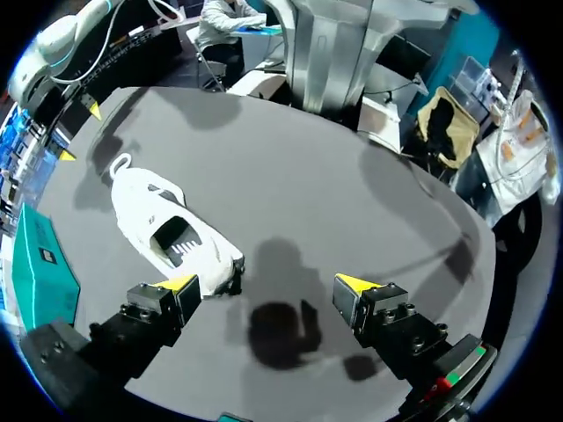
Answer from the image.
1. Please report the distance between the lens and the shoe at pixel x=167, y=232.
Approximately 22.9 cm
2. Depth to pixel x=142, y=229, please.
Approximately 17.6 cm
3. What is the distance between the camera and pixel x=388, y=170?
Approximately 33.0 cm
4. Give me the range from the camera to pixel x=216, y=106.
Approximately 38.6 cm
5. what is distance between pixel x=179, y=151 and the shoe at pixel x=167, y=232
Approximately 19.1 cm
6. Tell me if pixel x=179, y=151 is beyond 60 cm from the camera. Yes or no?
No
